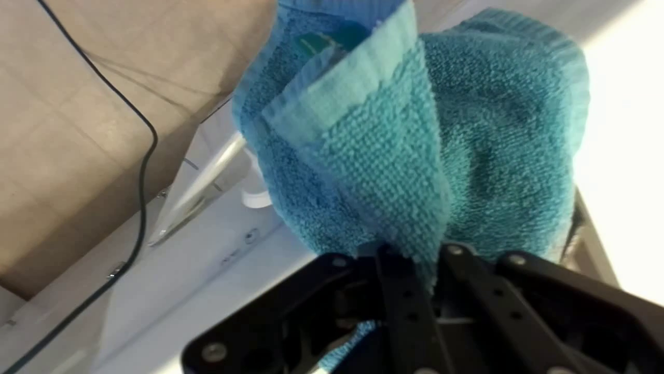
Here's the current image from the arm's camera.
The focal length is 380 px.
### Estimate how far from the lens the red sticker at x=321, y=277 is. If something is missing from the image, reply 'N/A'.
N/A

### Give a pixel on the towel, and its distance along the optical axis in mm. If something is missing from the image, reply 'N/A'.
x=384, y=156, 127 mm

